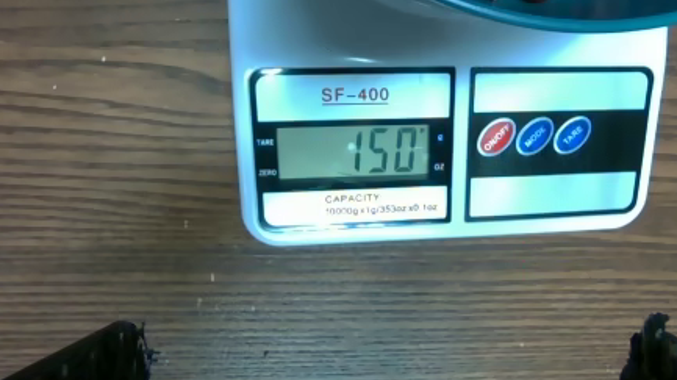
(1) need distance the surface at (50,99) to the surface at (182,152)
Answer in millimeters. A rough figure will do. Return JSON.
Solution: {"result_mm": 47}
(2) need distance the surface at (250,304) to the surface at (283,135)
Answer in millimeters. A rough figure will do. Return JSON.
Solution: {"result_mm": 70}
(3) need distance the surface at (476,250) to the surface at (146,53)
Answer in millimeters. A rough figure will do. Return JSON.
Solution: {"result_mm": 144}
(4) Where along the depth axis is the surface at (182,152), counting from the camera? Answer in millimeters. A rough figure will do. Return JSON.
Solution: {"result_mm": 192}
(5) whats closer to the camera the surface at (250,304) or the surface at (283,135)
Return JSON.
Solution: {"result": "surface at (283,135)"}
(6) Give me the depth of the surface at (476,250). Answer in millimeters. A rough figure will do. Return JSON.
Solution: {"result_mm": 201}
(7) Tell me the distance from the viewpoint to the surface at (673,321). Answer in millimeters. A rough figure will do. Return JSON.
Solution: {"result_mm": 209}
